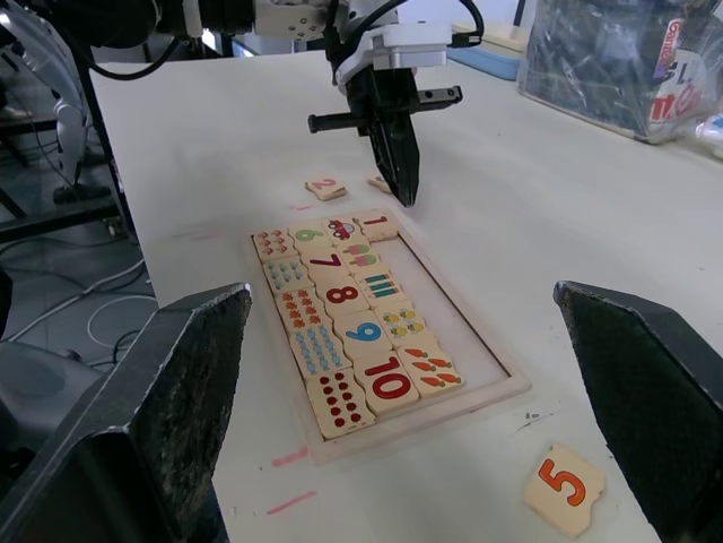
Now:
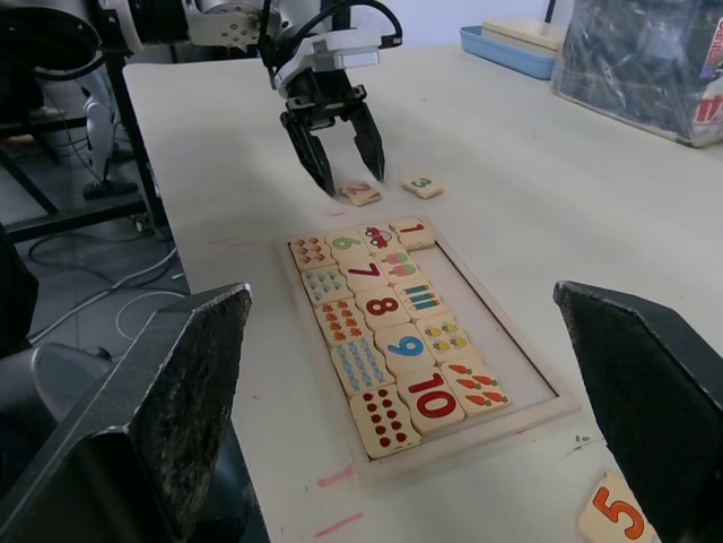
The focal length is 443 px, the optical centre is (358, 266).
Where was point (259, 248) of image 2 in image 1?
[222, 241]
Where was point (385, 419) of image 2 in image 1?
[341, 400]
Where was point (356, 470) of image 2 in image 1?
[310, 450]
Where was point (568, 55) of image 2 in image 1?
[532, 56]
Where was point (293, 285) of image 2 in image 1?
[254, 276]
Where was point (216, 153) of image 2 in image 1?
[182, 149]
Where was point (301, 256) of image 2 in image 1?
[263, 247]
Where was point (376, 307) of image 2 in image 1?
[336, 295]
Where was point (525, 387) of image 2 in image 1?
[479, 368]
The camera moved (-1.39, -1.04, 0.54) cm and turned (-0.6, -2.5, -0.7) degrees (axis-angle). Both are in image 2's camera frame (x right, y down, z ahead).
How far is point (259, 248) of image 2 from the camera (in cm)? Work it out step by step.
Same point in image 1: (222, 241)
Lens distortion: small
Corrected for the turn = (222, 241) rotated by (0.6, 2.5, 0.7) degrees = (243, 235)
Disparity in x = 243 − 259 = -16 px
Pixels from centre = 243 − 358 = -115 px
Depth = (focal length × move right − pixels from centre × move ahead) / disparity = (443 × (-1.39) − (-115) × 0.54) / (-16) = (-615.77 − (-62.1)) / (-16) = -553.67 / (-16) = 34.6 cm
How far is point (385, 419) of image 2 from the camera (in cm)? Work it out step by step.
Same point in image 1: (341, 400)
Lens distortion: small
Corrected for the turn = (341, 400) rotated by (0.6, 2.5, 0.7) degrees = (359, 395)
Disparity in x = 359 − 385 = -26 px
Pixels from centre = 359 − 358 = 1 px
Depth = (focal length × move right − pixels from centre × move ahead) / disparity = (443 × (-1.39) − 1 × 0.54) / (-26) = (-615.77 − 0.54) / (-26) = -616.31 / (-26) = 23.7 cm
